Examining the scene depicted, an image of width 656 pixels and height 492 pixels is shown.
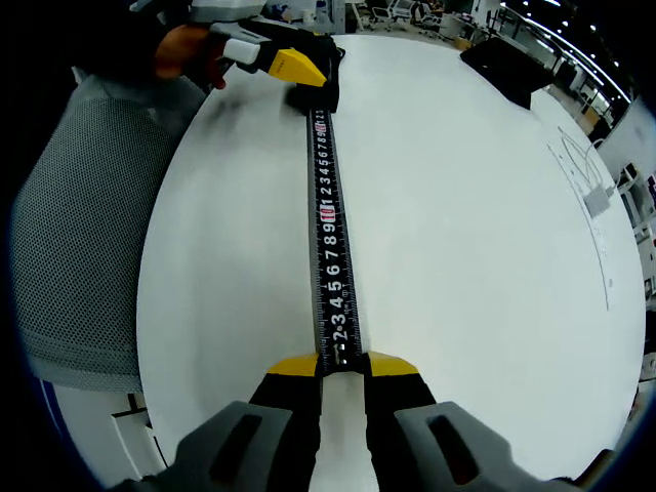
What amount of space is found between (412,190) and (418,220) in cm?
2.9

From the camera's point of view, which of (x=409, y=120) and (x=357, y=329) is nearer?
(x=357, y=329)

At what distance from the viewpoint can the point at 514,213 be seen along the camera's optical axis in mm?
158

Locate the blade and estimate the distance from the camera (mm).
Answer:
(328, 227), 143 mm

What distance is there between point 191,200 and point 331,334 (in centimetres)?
17.3

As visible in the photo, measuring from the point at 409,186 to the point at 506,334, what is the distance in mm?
147

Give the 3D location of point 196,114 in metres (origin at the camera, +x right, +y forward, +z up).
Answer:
(-0.227, 0.246, 0.223)

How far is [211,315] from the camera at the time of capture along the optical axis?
13.4 cm

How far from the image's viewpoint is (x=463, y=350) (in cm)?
12.2

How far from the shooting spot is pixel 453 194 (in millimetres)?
164

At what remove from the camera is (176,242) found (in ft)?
0.506

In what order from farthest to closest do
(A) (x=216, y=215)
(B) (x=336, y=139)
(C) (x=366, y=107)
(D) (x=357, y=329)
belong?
(C) (x=366, y=107) → (B) (x=336, y=139) → (A) (x=216, y=215) → (D) (x=357, y=329)

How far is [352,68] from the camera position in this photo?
0.254 metres

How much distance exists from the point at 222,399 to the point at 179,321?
68mm

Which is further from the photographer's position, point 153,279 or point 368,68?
point 368,68

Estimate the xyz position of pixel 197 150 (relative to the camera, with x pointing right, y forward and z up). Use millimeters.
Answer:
(-161, 195, 118)

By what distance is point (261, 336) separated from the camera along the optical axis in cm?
12.9

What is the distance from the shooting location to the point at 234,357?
0.406 feet
